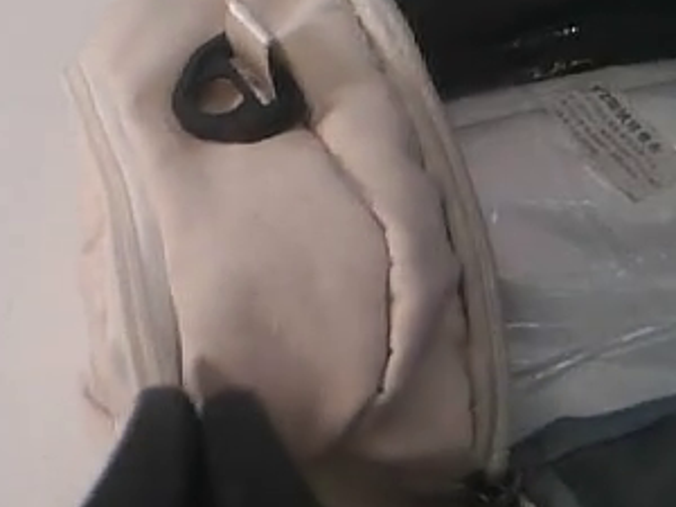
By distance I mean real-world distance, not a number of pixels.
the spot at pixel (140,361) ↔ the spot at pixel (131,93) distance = 3.8 inches.
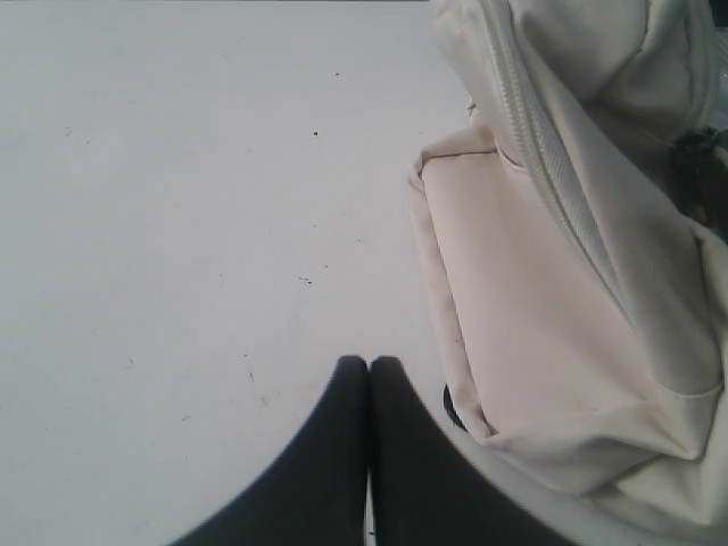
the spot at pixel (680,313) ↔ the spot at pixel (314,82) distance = 15.9 inches.
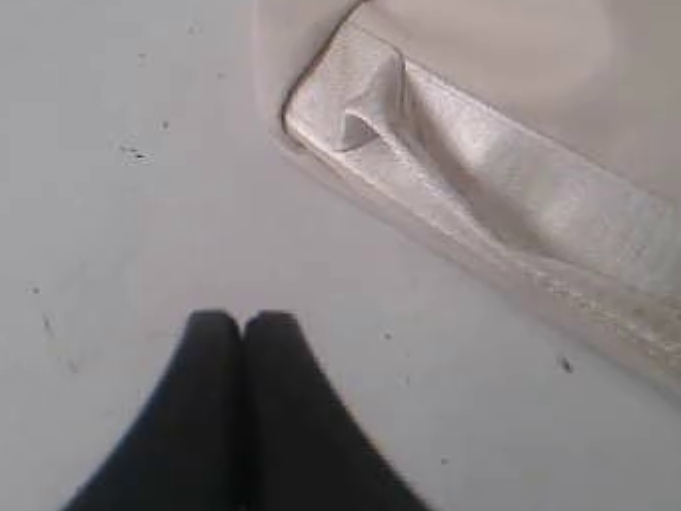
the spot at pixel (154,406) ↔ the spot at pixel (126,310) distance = 7.6 inches.
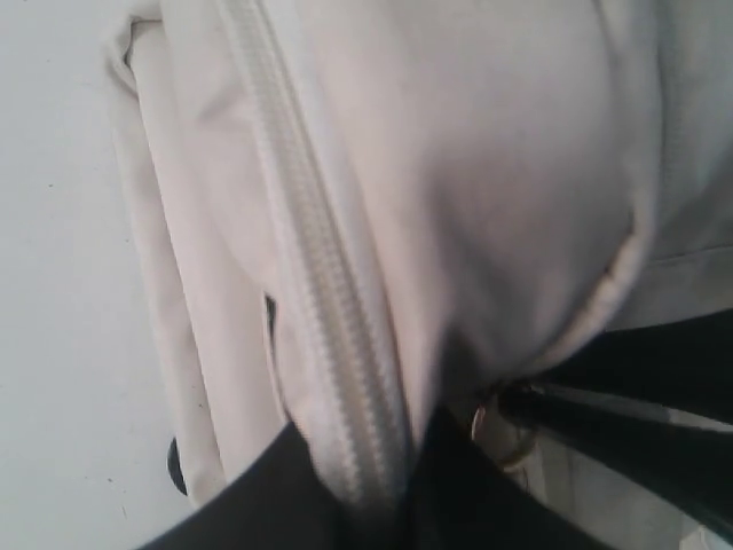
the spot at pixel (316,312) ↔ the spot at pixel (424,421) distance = 0.9 inches.
